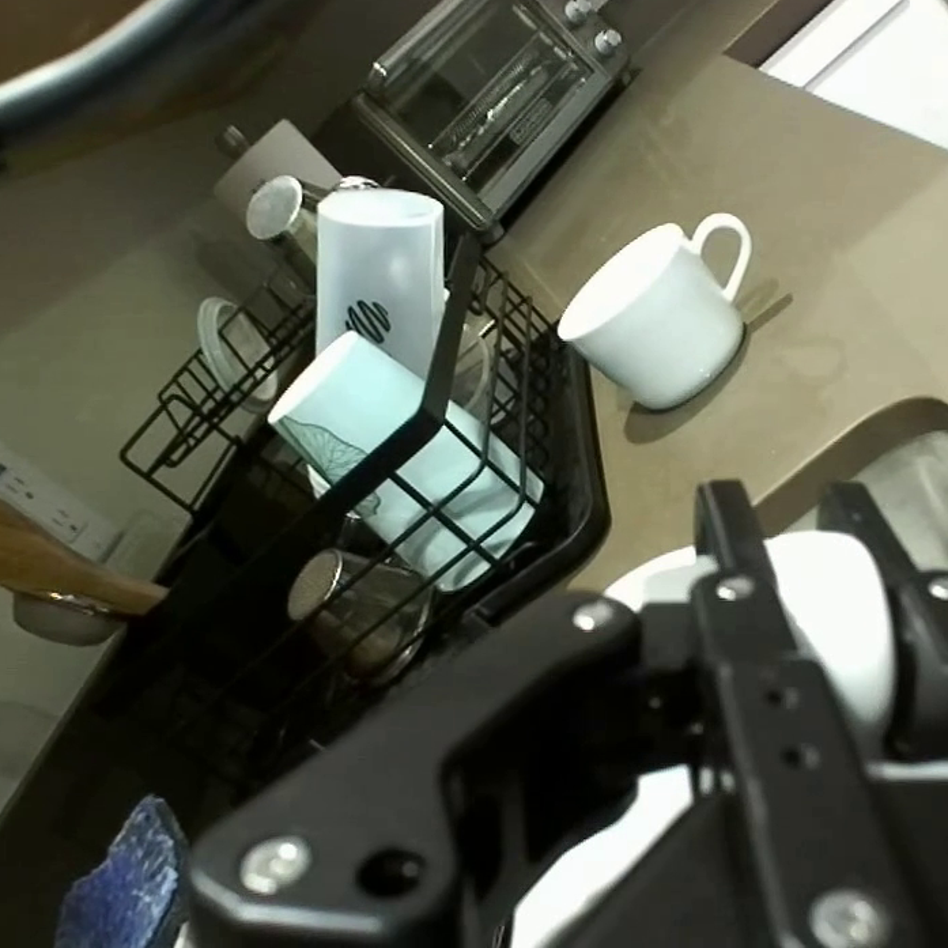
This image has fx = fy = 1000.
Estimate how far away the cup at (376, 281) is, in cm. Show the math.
True span ≈ 6.9 cm
Opposite edges: (317, 281), (441, 283)
Span in the image = √((441 − 317)² + (283 − 281)²) = 124 px
Depth = focal length × true span ÷ span in the image = 1000 × 6.9 ÷ 124 = 55.6 cm
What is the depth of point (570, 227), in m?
1.214
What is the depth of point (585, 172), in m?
1.437
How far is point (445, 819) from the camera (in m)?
0.090
